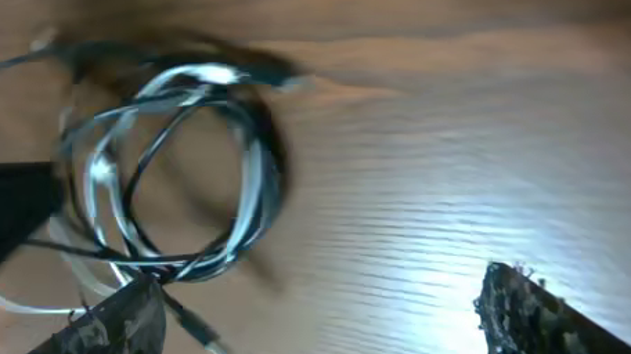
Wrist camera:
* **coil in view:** 1
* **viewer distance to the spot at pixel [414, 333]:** 8 in
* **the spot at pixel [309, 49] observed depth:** 8 in
